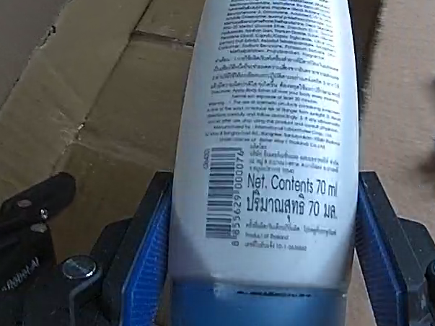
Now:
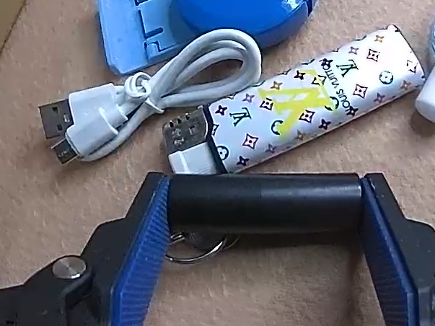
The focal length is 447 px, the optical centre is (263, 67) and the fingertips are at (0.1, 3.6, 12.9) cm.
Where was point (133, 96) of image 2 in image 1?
out of view
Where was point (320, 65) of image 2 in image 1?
out of view
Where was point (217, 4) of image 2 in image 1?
out of view
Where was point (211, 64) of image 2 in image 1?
out of view
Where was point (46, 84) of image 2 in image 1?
[409, 124]
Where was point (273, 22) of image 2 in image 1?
out of view
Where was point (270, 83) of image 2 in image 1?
out of view
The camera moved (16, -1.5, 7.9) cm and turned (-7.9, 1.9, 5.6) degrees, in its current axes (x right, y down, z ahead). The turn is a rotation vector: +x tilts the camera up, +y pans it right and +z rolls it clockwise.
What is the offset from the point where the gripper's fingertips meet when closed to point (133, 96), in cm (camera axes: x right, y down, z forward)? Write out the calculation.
Same point in image 1: out of view, so can't triangulate
Depth by eye ≈ 13.5 cm
Right of the camera ≈ -4.1 cm
Down from the camera ≈ 0.9 cm
Offset = (right, down, depth) − fingertips = (-4.1, 0.9, 13.5) − (0.1, 3.6, 12.9) = (-4.2, -2.7, 0.6) cm
Would the fingertips close on that exact spot? no
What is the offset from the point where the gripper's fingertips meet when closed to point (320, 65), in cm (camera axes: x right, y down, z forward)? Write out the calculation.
Same point in image 1: out of view, so can't triangulate
Depth by eye ≈ 13.6 cm
Right of the camera = (x − centre x) × depth ÷ focal length = (320 − 263) × 13.6 ÷ 447 = 1.7 cm
Down from the camera = (y − centre y) × depth ÷ focal length = (65 − 67) × 13.6 ÷ 447 = -0.1 cm
Offset = (right, down, depth) − fingertips = (1.7, -0.1, 13.6) − (0.1, 3.6, 12.9) = (1.6, -3.7, 0.7) cm
Would the fingertips close on that exact spot? no
